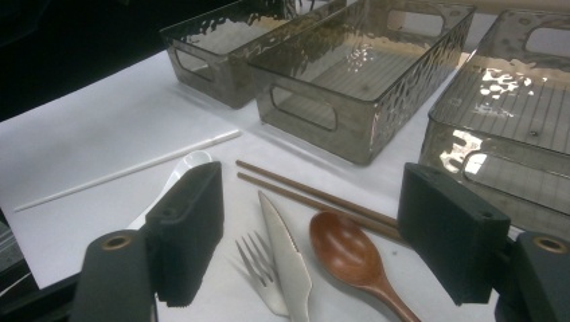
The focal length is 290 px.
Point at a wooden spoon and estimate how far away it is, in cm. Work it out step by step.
Position in the image: (346, 250)
Endpoints: (349, 285), (380, 255)
Size in pixels = √((380 - 349)² + (285 - 255)²) = 43 px
Actual size ≈ 3.2 cm
Depth = focal length · actual size / size in pixels = 290 · 3.2 / 43 = 21.6 cm
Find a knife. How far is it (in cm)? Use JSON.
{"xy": [287, 256], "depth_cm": 21.4}
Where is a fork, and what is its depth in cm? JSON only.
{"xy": [260, 263], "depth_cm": 22.8}
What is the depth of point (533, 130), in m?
0.299
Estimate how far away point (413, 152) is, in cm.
29.6
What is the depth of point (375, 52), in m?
0.458
